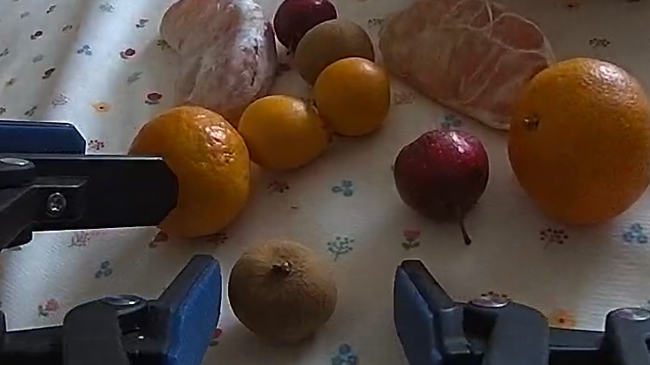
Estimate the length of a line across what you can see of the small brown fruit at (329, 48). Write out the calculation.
True size ≈ 2.8 cm
Endpoints: (294, 62), (367, 34)
Apparent size = √((367 − 294)² + (62 − 34)²) = 78 px
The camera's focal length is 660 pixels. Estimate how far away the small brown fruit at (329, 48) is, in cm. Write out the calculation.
Depth = focal length × true size ÷ apparent size = 660 × 2.8 ÷ 78 = 23.7 cm
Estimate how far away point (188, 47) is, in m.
0.274
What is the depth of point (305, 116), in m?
0.210
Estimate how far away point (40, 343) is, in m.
0.085
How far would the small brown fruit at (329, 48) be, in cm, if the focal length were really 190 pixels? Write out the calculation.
Depth = focal length × true size ÷ apparent size = 190 × 2.8 ÷ 78 = 6.8 cm
